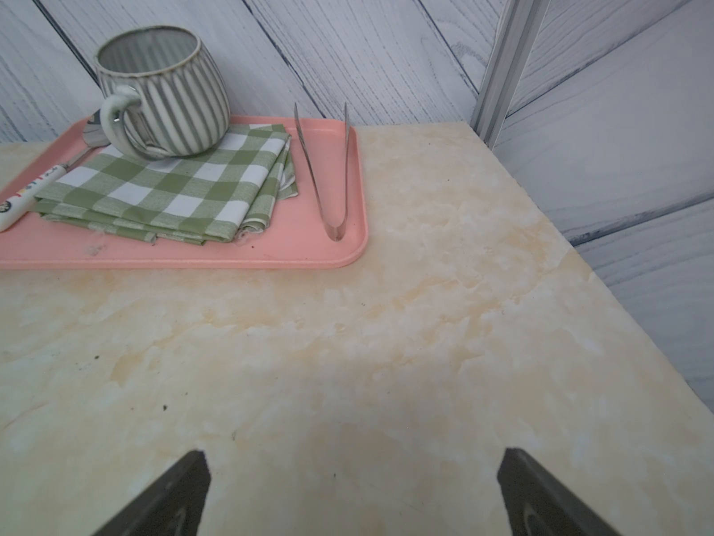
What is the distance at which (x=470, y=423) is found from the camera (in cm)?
17.3

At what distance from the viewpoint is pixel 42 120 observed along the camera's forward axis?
36.0cm

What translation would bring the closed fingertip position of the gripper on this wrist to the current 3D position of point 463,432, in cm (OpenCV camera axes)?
(6.1, 3.4, 7.8)

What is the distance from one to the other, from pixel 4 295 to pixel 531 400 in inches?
14.19

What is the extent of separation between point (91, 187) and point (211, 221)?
116 mm

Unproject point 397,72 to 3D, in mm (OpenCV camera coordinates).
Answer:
(50, -226, 385)

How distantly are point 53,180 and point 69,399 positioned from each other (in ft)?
0.712

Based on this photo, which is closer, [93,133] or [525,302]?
[525,302]

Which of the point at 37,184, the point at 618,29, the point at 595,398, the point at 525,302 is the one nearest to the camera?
the point at 595,398

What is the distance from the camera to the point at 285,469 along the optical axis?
0.153m

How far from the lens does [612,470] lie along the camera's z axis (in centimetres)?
16.2

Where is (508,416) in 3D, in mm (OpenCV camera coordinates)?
(92, 84, 177)

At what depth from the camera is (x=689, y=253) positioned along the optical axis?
0.826 feet

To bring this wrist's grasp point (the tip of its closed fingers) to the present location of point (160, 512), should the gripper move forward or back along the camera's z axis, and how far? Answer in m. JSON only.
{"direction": "back", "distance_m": 0.025}

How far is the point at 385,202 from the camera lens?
0.296m

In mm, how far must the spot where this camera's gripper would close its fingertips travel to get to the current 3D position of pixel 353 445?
79

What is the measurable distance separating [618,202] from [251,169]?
14.35 inches

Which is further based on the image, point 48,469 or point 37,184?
point 37,184

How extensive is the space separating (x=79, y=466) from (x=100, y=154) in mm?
266

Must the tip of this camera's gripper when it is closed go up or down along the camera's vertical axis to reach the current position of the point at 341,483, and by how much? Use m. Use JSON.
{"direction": "down", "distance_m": 0.049}

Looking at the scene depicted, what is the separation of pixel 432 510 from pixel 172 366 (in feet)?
0.547

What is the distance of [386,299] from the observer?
224 mm

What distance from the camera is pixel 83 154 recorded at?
31.5cm

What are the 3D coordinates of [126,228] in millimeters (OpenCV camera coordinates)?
(-185, -29, 243)

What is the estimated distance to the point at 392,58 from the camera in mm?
377

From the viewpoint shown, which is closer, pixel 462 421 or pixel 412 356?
pixel 462 421

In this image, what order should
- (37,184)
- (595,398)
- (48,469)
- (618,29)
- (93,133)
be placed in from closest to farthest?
1. (48,469)
2. (595,398)
3. (37,184)
4. (618,29)
5. (93,133)
